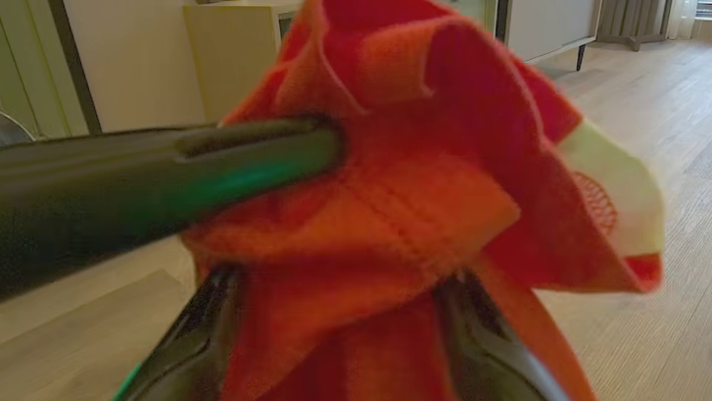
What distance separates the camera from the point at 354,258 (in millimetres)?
94

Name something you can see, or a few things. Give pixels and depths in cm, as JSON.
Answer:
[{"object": "clothing", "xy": [395, 234], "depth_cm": 9.3}]

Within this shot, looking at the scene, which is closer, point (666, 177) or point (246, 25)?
point (246, 25)

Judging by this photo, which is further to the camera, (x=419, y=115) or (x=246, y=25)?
(x=246, y=25)

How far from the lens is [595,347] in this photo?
0.84 m

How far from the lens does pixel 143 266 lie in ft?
3.68

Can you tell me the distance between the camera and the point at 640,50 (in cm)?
308.5

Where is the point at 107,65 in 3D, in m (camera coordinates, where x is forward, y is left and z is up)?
(1.301, 0.680, 0.369)

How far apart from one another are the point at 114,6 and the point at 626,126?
1.74 m

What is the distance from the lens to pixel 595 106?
6.724 feet

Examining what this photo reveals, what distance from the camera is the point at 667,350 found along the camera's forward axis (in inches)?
32.63

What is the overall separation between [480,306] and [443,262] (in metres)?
0.01

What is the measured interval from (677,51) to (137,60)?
3.07 m

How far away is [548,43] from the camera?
220.1cm

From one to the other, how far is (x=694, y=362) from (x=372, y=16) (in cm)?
93.2

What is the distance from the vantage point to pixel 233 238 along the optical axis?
97mm

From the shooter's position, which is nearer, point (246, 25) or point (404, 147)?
point (404, 147)

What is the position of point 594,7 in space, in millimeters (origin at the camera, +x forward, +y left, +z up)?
(2430, -1175, 948)
